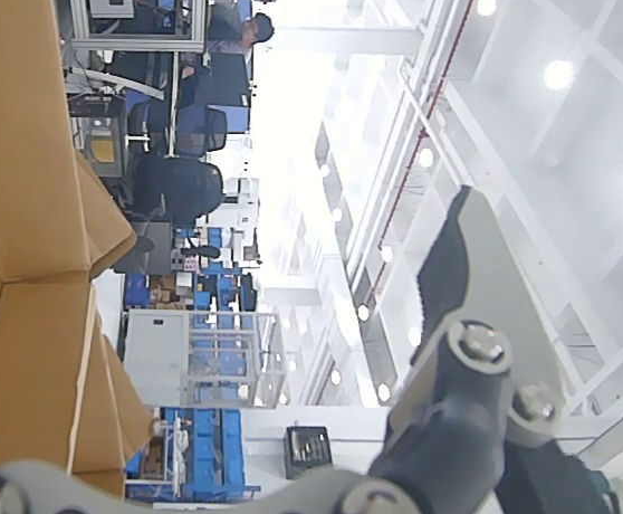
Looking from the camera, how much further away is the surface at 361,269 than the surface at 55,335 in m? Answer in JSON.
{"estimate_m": 5.02}
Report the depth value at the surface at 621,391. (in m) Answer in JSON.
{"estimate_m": 3.01}
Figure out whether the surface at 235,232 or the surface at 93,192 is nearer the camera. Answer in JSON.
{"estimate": "surface at 93,192"}
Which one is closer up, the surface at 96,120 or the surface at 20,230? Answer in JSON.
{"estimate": "surface at 20,230"}
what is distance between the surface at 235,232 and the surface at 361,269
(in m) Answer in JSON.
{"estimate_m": 1.23}
